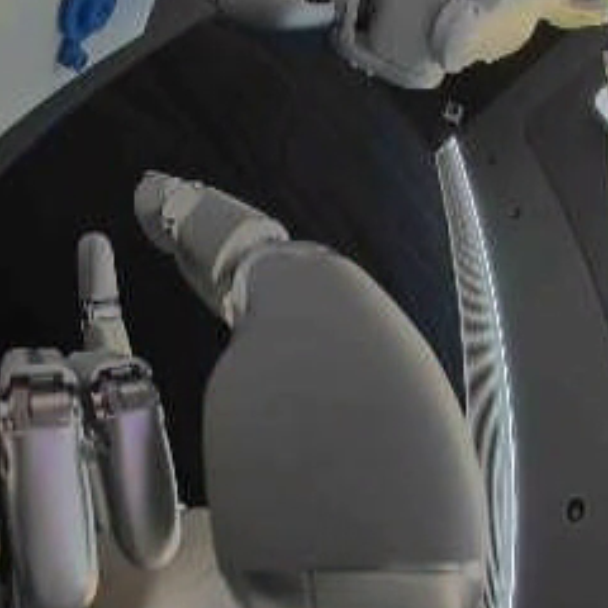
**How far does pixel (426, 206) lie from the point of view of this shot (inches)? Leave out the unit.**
81.9

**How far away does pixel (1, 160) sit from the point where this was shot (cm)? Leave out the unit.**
20.8

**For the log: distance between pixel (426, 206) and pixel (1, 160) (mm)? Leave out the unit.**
2168

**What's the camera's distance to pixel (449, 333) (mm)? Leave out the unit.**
1715

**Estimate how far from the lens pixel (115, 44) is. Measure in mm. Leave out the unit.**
285

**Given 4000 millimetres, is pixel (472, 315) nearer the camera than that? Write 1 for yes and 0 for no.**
1

